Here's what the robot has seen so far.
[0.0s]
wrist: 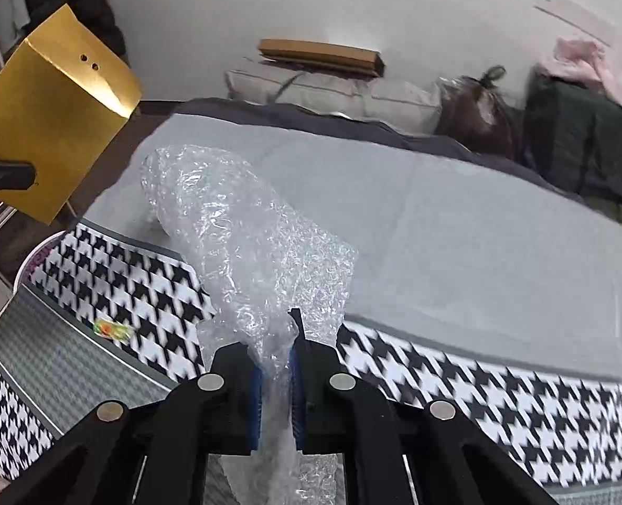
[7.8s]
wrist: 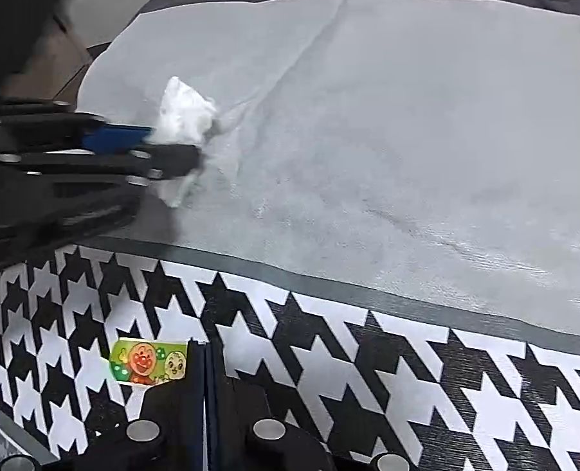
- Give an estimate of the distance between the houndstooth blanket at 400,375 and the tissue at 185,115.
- The distance is about 177 millimetres.
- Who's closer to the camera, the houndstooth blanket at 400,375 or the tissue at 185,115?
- It's the houndstooth blanket.
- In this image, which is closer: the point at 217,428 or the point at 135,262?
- Pretty sure it's the point at 217,428.
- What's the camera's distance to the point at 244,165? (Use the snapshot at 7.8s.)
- Roughly 223 millimetres.
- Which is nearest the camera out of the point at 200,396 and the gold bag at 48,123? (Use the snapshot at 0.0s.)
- The point at 200,396, it seems.
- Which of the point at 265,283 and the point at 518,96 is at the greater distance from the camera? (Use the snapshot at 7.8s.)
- The point at 518,96 lies farther out.
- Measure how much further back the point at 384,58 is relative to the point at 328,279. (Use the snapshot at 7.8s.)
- That's about 75 millimetres.
